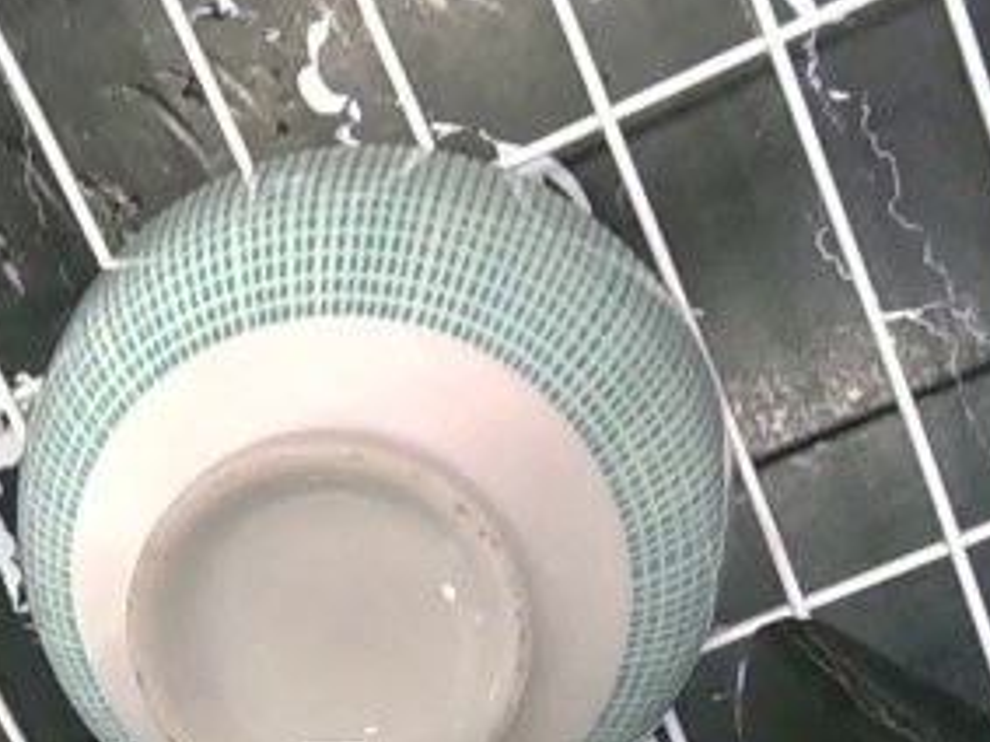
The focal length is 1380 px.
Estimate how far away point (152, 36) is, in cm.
24.8
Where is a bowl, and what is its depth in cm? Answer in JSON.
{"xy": [376, 502], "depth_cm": 16.2}
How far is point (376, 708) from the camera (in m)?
0.17
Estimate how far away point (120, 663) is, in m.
0.18
